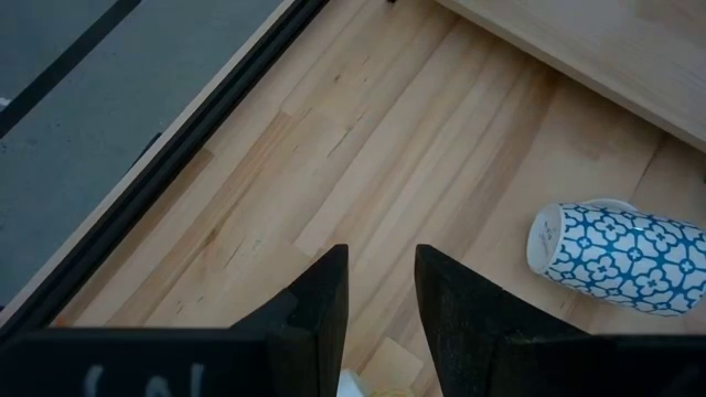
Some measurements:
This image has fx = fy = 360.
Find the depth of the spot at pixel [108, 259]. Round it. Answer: 0.33 m.
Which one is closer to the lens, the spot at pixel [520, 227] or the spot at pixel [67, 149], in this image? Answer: The spot at pixel [520, 227].
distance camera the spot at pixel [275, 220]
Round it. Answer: 0.34 m.
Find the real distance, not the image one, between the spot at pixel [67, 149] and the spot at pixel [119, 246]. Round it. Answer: 1.19 m.
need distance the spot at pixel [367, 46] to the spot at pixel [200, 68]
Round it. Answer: 1.12 m.
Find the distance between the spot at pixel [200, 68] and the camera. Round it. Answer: 1.30 m.
